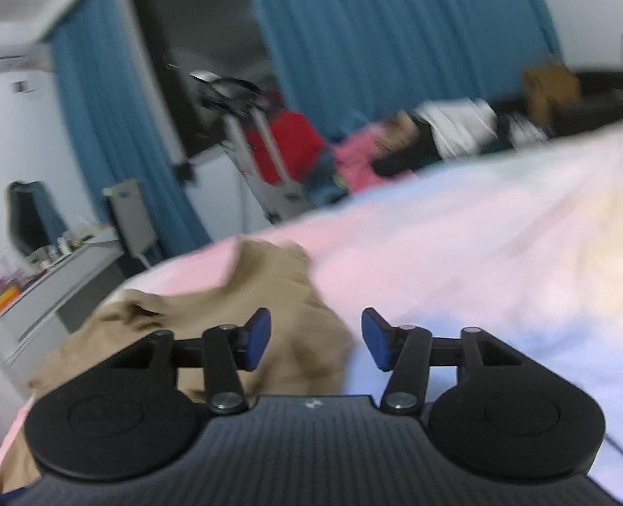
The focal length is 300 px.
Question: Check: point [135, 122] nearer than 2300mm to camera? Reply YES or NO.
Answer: YES.

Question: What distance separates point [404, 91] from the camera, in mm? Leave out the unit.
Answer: 1234

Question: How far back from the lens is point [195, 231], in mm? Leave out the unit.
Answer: 1673

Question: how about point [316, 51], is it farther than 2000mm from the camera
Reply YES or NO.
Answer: NO.

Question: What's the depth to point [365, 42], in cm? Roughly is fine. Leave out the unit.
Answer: 114

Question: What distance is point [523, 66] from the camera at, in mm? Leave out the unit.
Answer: 1012

